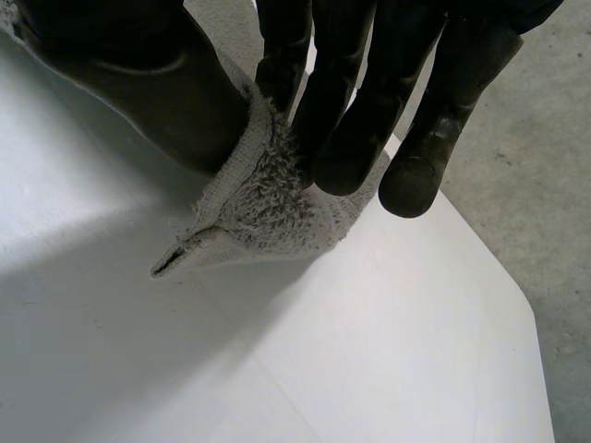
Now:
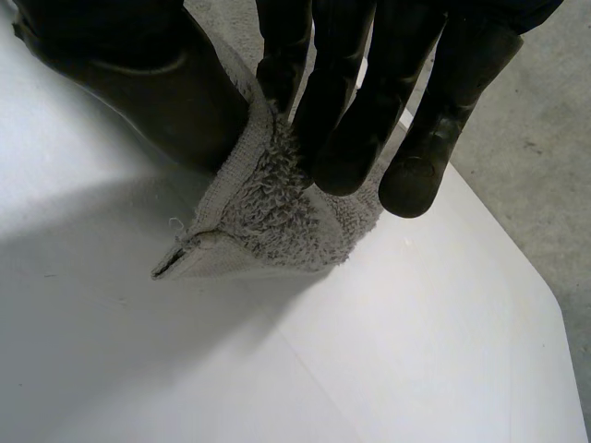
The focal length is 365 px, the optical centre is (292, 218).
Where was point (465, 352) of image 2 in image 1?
[433, 358]
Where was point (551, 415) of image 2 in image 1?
[517, 416]
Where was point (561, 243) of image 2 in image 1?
[532, 249]
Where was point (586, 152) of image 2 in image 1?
[552, 163]
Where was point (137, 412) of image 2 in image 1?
[110, 425]
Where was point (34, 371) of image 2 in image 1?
[14, 391]
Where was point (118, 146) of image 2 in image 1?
[95, 175]
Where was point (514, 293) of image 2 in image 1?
[486, 300]
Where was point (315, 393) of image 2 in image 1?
[282, 403]
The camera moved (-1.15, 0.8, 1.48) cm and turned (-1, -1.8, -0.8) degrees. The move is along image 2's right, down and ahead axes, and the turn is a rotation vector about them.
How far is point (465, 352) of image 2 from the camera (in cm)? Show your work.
Match in image 1: (433, 358)
Lens distortion: small
Without the rotation = (433, 358) rotated by (1, 1.8, 0.8) degrees = (443, 354)
Disparity in x = 443 - 465 = -22 px
Pixels from centre = 443 - 292 = 151 px
Depth = (focal length * move right - pixels from centre * move ahead) / disparity = (365 * (-1.15) - 151 * 1.48) / (-22) = (-419.75 - 223.48) / (-22) = -643.23 / (-22) = 29.2 cm
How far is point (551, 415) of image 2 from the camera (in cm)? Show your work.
Match in image 1: (517, 416)
Lens distortion: small
Without the rotation = (517, 416) rotated by (1, 1.8, 0.8) degrees = (528, 415)
Disparity in x = 528 - 551 = -23 px
Pixels from centre = 528 - 292 = 236 px
Depth = (focal length * move right - pixels from centre * move ahead) / disparity = (365 * (-1.15) - 236 * 1.48) / (-23) = (-419.75 - 349.28) / (-23) = -769.03 / (-23) = 33.4 cm
